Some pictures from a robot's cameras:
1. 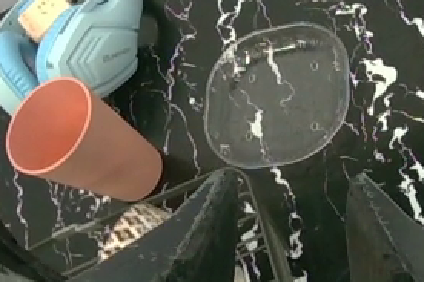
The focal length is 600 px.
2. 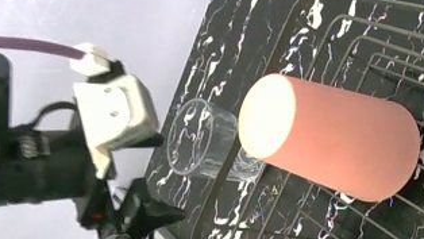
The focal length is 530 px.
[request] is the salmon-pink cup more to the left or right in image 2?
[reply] Right.
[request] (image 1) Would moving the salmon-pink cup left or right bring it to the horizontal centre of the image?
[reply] Right.
